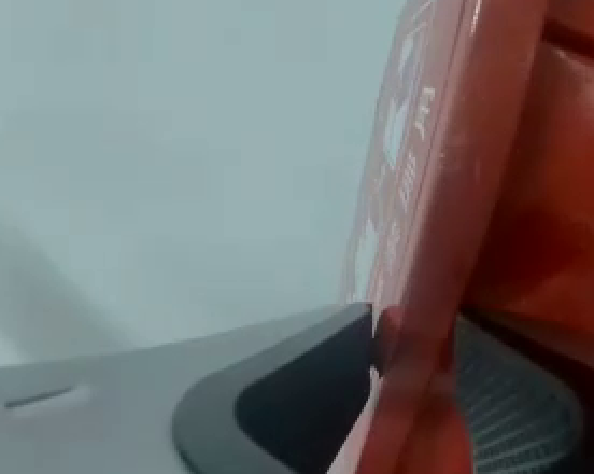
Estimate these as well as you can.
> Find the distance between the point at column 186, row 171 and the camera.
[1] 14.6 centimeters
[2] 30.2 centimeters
2
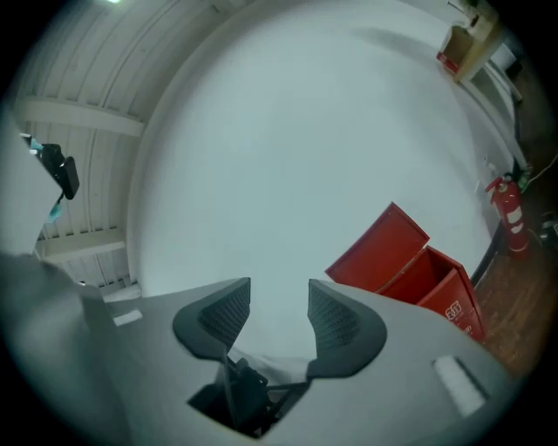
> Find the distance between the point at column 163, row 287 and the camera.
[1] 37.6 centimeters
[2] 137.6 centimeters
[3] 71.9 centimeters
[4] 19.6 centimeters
3
